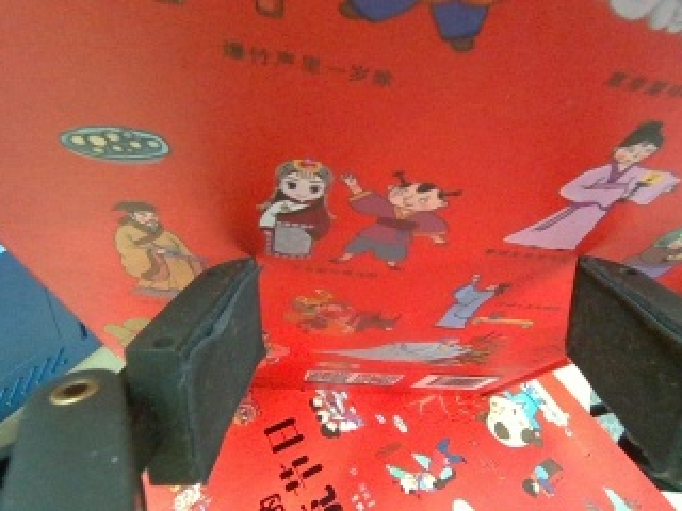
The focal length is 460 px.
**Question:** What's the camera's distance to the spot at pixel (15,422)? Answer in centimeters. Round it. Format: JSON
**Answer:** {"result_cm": 22}

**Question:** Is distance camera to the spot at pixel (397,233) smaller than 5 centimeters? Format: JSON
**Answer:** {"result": false}

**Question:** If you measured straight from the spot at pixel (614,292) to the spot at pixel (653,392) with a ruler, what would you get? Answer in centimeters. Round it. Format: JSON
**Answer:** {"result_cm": 2}

